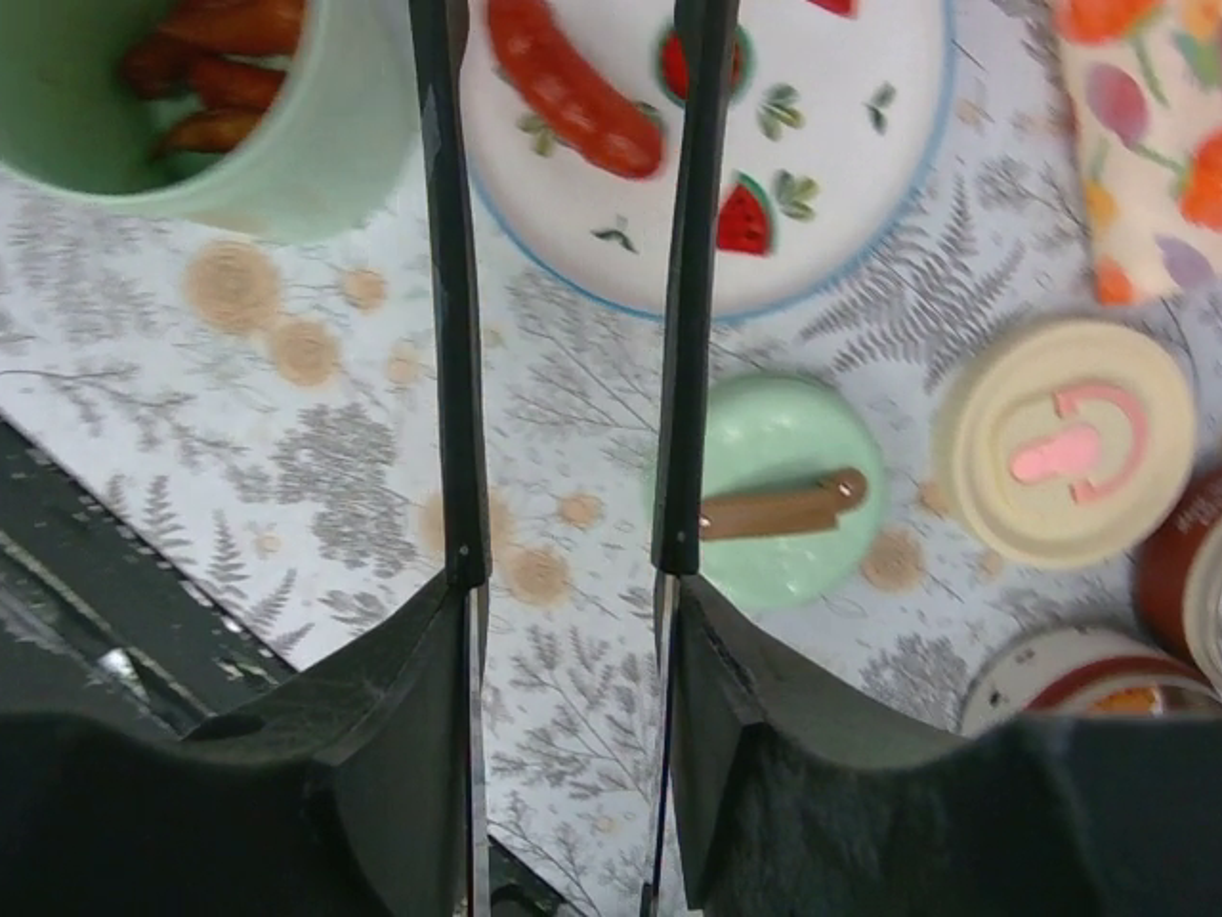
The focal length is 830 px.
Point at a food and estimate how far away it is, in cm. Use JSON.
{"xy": [598, 123], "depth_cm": 31.9}
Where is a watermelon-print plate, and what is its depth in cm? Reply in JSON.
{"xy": [839, 100], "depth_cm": 34.6}
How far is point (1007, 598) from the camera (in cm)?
40.9
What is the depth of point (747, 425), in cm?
36.0
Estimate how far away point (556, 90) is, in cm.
31.6
